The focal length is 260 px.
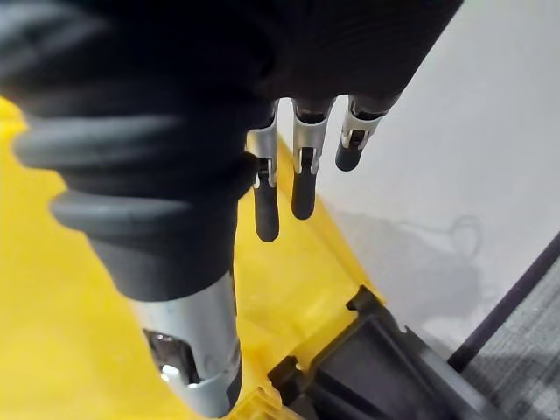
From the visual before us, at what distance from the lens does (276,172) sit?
141 millimetres

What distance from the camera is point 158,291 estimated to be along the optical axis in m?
0.057

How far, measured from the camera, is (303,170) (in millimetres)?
142

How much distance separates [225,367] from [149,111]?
6.5cm

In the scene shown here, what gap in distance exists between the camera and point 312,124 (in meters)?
0.118

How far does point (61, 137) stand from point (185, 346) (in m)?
0.050

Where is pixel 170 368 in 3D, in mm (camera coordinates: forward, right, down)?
(66, -26, 36)

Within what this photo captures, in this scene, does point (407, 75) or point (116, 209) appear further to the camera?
point (407, 75)

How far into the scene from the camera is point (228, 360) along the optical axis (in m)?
0.073

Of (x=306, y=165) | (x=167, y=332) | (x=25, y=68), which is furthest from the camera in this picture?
(x=306, y=165)

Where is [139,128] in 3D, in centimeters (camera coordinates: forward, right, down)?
(4.2, -2.1, -1.5)

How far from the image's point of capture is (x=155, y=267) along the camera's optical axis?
0.054 meters

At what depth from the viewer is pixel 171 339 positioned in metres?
0.062

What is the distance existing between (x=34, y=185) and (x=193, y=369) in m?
0.162

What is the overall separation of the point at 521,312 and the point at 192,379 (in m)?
0.616

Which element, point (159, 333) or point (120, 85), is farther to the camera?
point (159, 333)

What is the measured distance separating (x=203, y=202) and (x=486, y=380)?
2.083 feet

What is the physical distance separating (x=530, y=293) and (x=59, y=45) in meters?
0.654

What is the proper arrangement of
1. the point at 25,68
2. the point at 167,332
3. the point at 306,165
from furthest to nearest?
1. the point at 306,165
2. the point at 167,332
3. the point at 25,68

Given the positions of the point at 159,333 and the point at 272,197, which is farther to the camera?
the point at 272,197

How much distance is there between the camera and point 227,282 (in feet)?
0.215

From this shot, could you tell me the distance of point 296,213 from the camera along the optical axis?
0.163 metres

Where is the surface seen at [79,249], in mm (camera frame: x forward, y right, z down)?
(174, -128, 19)
